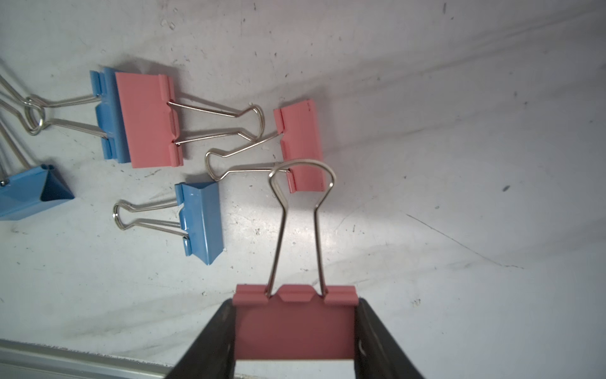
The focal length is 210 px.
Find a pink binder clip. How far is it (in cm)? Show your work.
Location: (146, 92)
Endpoints: (124, 120), (263, 115)
Span in pixels = sqrt((263 - 124)**2 + (120 - 115)**2) = 139 px
Physical span ~ 8.0 cm
Distance from the camera = focal length * physical span / span in pixels = 210 * 8.0 / 139 = 12.1 cm
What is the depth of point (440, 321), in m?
0.167
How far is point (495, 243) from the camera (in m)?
0.150
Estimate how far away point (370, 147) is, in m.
0.137
